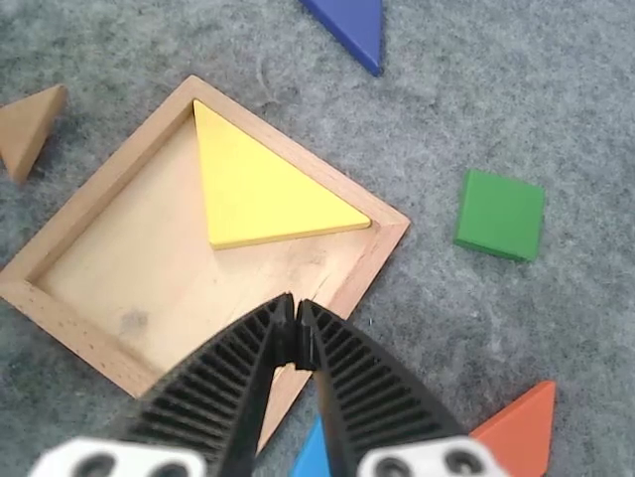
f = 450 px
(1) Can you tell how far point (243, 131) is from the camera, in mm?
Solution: I'd say 201 mm.
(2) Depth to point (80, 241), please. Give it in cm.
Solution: 18.8 cm from the camera.
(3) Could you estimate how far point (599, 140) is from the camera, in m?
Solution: Point (599, 140) sits about 0.229 m away.
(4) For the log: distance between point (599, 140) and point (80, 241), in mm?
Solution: My estimate is 251 mm.
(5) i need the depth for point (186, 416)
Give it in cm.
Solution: Around 8.4 cm.
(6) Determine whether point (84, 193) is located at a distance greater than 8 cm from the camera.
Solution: yes
